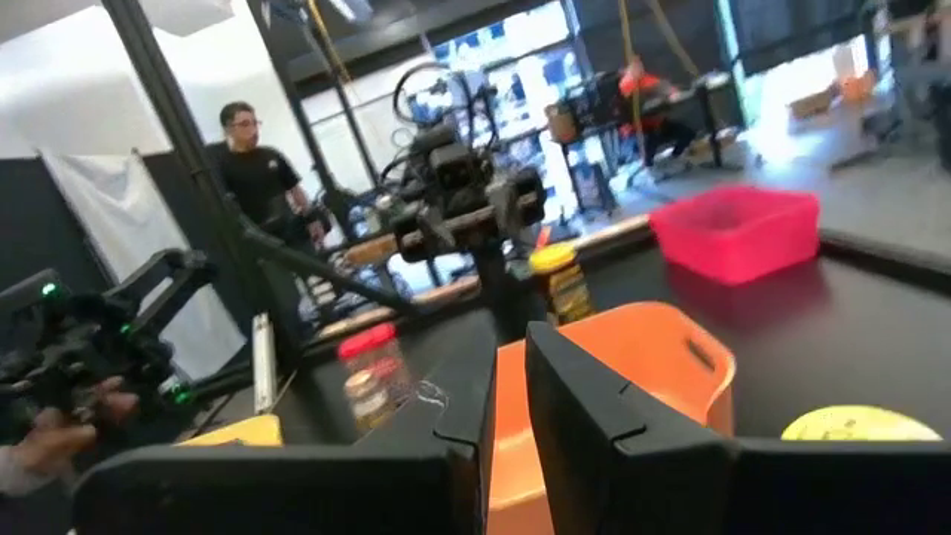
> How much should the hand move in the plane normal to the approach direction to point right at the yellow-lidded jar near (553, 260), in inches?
right by 2.8 inches, down by 4.9 inches
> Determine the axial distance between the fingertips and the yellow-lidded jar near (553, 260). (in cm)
39.3 centimeters
